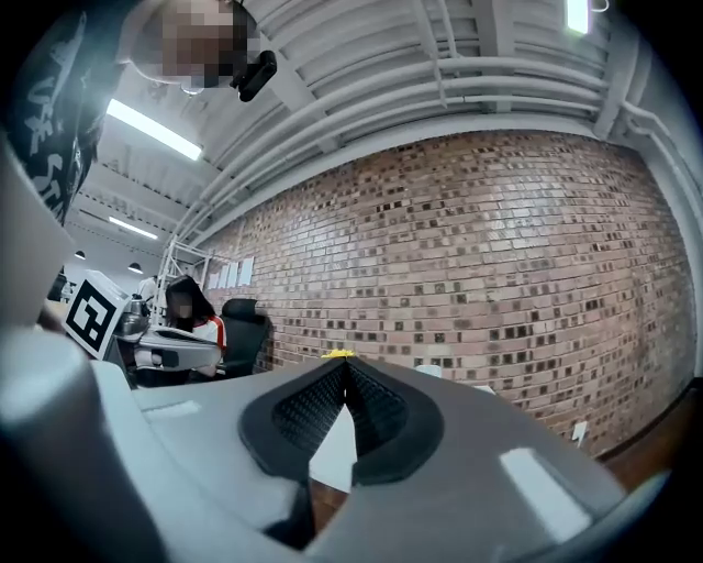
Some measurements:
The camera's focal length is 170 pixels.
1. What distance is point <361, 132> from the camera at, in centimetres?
Approximately 141.6cm.
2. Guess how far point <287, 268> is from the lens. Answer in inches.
Around 48.0in.
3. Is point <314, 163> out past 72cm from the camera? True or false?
true
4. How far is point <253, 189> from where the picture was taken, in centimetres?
206.2cm from the camera.
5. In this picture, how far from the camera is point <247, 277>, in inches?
Somewhere near 56.6in.
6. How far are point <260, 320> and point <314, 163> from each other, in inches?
It's about 59.4in.
